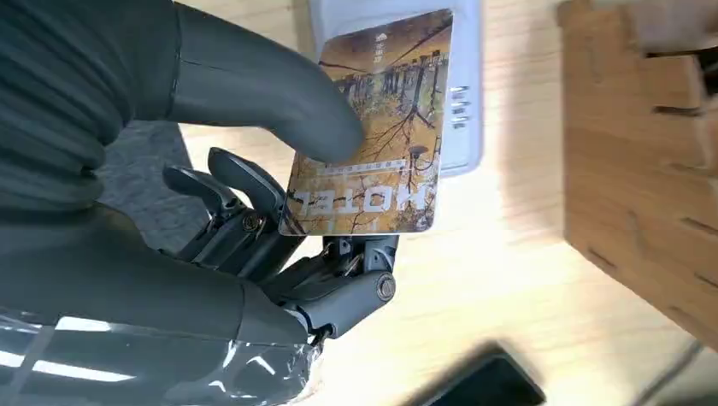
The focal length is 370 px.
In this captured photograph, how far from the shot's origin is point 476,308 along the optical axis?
11.16 inches

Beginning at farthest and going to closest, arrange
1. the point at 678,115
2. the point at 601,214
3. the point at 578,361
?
the point at 578,361, the point at 601,214, the point at 678,115

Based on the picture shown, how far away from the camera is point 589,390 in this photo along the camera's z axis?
1.073 ft

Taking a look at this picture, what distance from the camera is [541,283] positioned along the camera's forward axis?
0.929 ft

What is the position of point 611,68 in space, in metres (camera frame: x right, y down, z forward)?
(0.130, -0.069, 0.189)

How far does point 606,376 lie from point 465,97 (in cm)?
28.9

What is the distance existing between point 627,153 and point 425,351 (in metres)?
0.196

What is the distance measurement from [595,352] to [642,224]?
178mm

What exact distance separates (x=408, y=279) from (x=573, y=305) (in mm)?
141

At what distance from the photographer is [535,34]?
0.223 m

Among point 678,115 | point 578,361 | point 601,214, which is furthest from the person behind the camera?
point 578,361

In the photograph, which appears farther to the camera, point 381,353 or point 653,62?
point 381,353

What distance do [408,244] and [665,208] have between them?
14.2 centimetres

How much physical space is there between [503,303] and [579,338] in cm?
8.3

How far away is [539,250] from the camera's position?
0.273 metres

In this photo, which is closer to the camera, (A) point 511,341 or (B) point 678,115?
(B) point 678,115

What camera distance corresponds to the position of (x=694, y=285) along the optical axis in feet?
0.544

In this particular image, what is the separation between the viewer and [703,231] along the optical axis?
0.514 ft

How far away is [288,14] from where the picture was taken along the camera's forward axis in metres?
0.221

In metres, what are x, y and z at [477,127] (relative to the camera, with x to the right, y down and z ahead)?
(0.069, -0.044, 0.217)

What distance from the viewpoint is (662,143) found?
167 millimetres

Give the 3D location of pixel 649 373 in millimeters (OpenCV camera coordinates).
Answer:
(258, 151, 324)

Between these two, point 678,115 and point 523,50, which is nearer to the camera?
point 678,115
